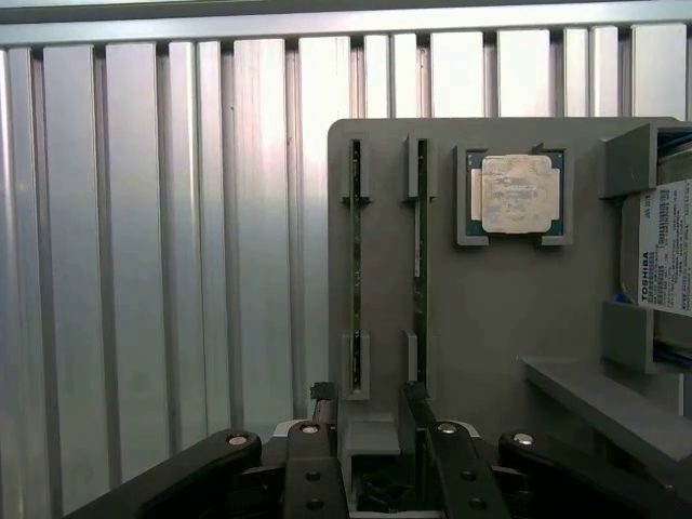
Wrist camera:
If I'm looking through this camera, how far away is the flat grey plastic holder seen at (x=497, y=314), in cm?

24.8 cm

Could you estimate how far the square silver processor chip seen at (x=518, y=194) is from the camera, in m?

0.234 m

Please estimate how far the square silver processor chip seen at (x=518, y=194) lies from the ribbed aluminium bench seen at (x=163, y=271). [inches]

8.5 in

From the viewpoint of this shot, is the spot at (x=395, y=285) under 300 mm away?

yes

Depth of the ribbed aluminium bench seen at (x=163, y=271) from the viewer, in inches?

10.4 in

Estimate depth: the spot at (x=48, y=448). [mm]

269 mm

